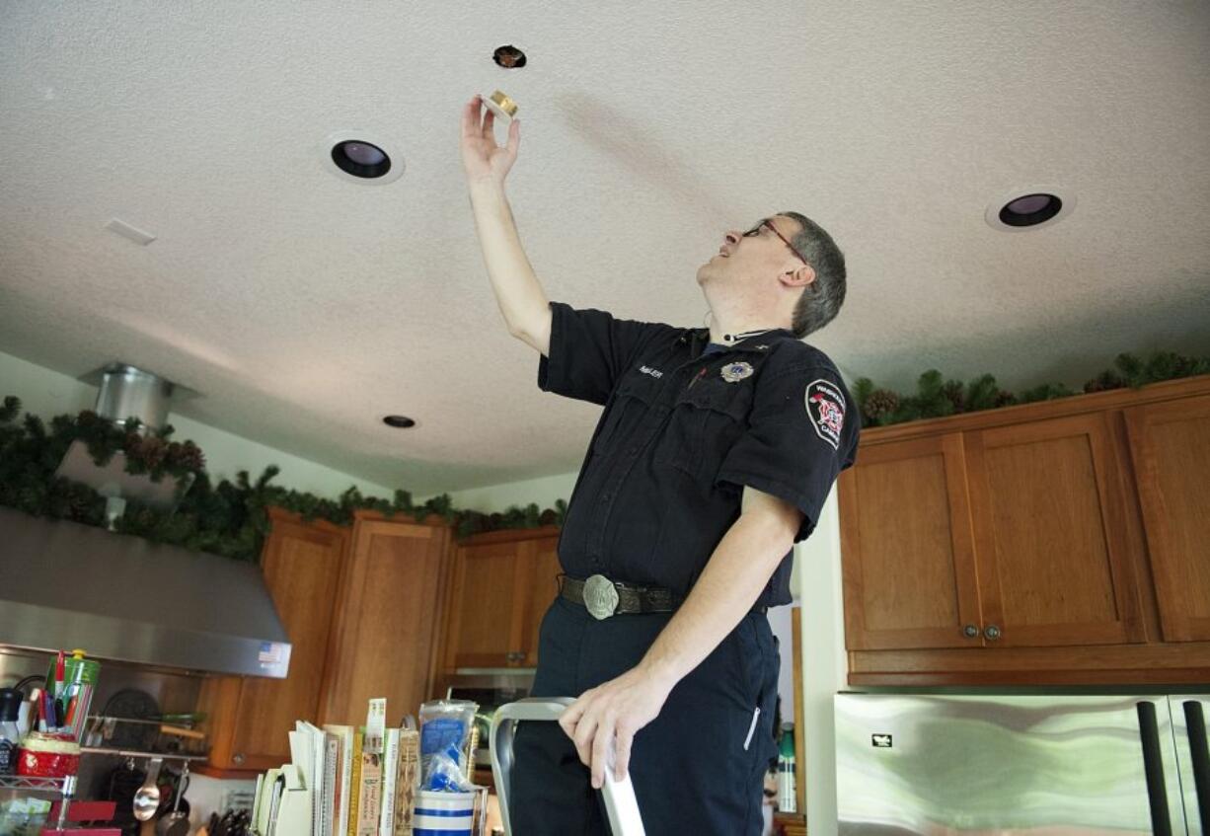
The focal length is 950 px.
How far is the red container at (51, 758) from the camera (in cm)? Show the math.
Edges: (17, 754), (80, 754)
Physical size ≈ 15.7 cm
Size in the image = 80 - 17 = 63 px
Distance = focal length × physical size / size in the image = 950 × 15.7 / 63 = 236.7 cm
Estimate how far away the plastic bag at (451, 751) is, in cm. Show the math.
Edges: (448, 699), (441, 792)
Physical size ≈ 20.5 cm
Size in the image = √((448 - 441)² + (792 - 699)²) = 93 px
Distance = focal length × physical size / size in the image = 950 × 20.5 / 93 = 209.4 cm
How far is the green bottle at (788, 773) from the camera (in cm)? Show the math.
Edges: (787, 722), (787, 813)
Physical size ≈ 34.0 cm
Size in the image = 813 - 722 = 91 px
Distance = focal length × physical size / size in the image = 950 × 34.0 / 91 = 354.9 cm
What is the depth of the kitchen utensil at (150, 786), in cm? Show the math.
Edges: (154, 758), (143, 822)
Physical size ≈ 26.6 cm
Size in the image = √((154 - 143)² + (822 - 758)²) = 65 px
Distance = focal length × physical size / size in the image = 950 × 26.6 / 65 = 388.8 cm
